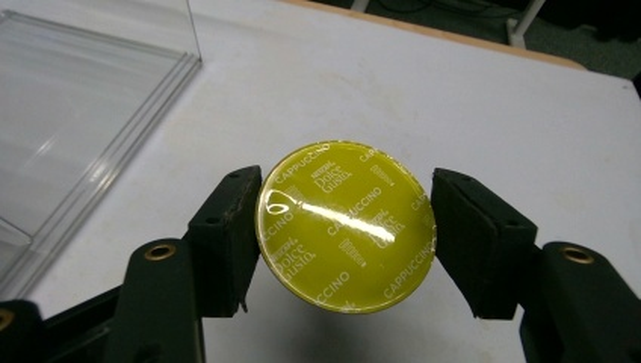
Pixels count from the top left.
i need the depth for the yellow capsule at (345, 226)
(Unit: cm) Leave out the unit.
8.5
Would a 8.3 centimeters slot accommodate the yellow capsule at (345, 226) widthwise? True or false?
True.
